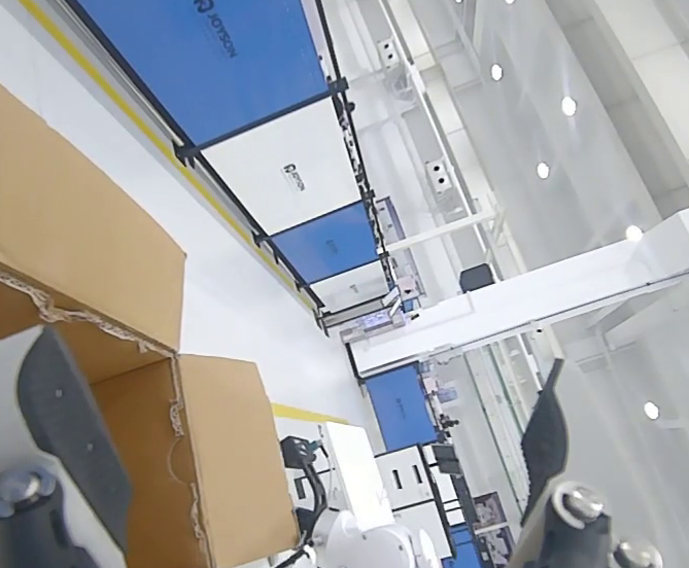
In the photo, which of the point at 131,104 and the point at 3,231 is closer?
the point at 3,231

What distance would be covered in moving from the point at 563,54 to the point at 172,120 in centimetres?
531.3

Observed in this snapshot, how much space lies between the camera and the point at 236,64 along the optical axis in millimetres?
2743

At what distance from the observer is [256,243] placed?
14.288ft

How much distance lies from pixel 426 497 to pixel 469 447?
15.015ft

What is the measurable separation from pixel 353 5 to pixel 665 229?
4.889 m

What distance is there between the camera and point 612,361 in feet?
22.234

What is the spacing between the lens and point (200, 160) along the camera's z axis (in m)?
3.288

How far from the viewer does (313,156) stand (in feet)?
11.757

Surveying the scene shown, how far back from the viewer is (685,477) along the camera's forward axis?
5823mm

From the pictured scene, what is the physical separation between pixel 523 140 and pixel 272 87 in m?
5.419

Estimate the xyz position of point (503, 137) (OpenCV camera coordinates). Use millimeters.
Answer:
(2289, -2108, 7557)

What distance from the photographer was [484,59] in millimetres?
7671

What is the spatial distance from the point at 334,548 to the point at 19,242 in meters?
0.481

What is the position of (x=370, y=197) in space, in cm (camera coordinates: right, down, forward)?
(21.2, -70.7, 419.8)

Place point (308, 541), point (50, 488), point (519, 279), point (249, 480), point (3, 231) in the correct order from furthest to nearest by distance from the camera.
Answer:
1. point (519, 279)
2. point (308, 541)
3. point (249, 480)
4. point (3, 231)
5. point (50, 488)

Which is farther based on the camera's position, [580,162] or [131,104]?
[580,162]

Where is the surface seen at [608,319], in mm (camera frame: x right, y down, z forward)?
(3551, 491, 6817)

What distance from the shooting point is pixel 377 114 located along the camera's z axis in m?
7.223

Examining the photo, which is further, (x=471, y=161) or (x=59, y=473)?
(x=471, y=161)

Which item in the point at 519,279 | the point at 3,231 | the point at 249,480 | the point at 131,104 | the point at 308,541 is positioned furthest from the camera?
the point at 519,279

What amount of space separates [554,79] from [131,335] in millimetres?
7121

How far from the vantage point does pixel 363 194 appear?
4.129 m
